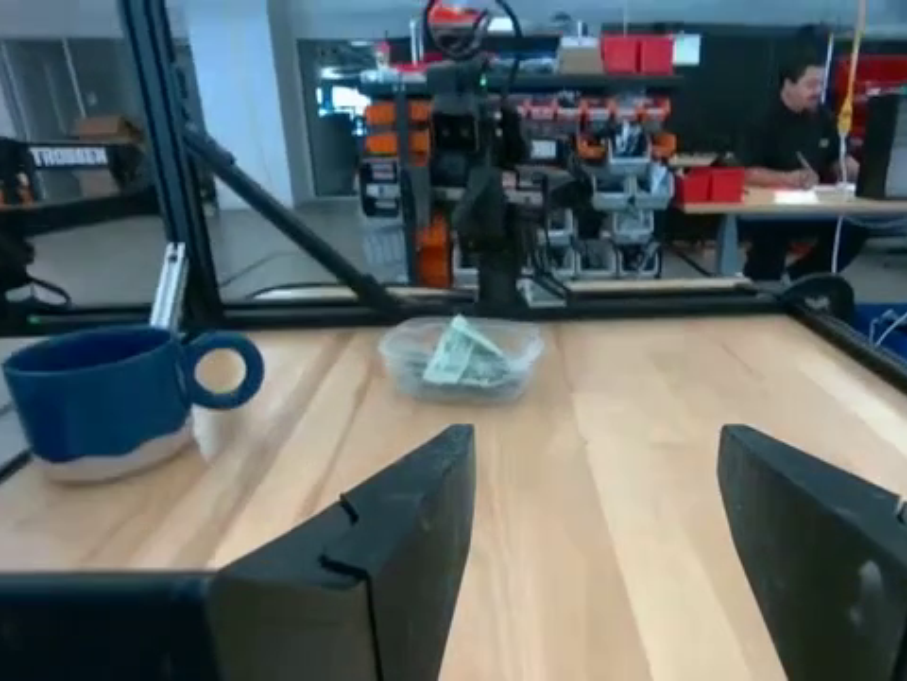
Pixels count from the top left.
Input: Fingertips to the cup at (106,390), what's the distance?
Output: It measures 425 millimetres.
